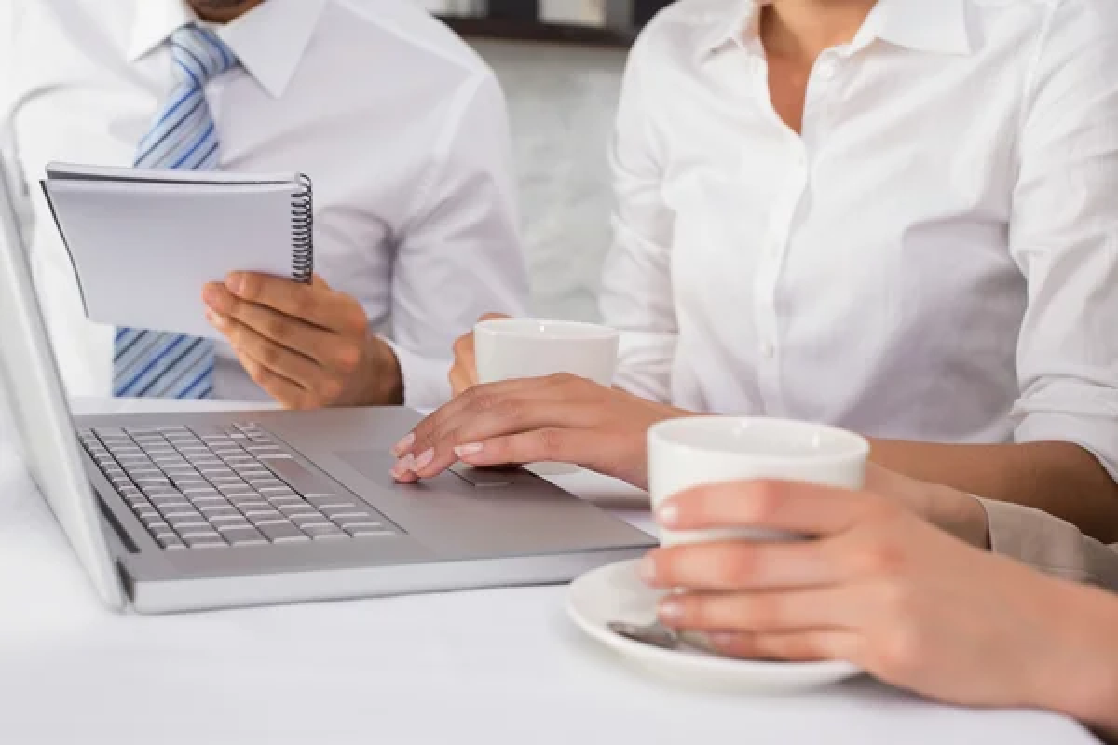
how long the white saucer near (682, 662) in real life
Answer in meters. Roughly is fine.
0.15m
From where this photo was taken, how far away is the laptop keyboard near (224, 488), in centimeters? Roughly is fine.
140cm
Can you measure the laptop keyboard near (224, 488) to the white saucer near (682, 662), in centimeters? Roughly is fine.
38cm
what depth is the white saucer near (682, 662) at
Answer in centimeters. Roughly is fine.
114cm
